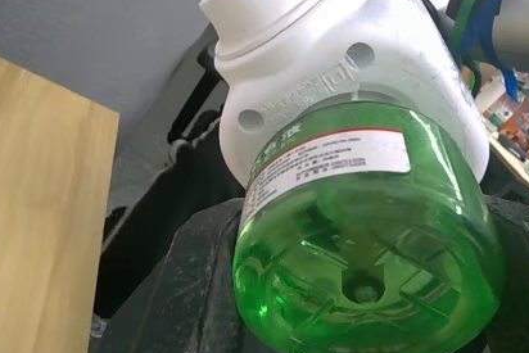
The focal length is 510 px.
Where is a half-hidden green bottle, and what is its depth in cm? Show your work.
Position in the image: (370, 256)
Opposite edges: (235, 251), (490, 223)
Size in the image = √((490 − 235)² + (251 − 223)²) = 257 px
Actual size ≈ 3.7 cm
Distance from the camera = focal length × actual size ÷ size in the image = 510 × 3.7 ÷ 257 = 7.3 cm
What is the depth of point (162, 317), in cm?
6.3
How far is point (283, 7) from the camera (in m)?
0.099
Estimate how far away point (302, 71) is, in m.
0.100
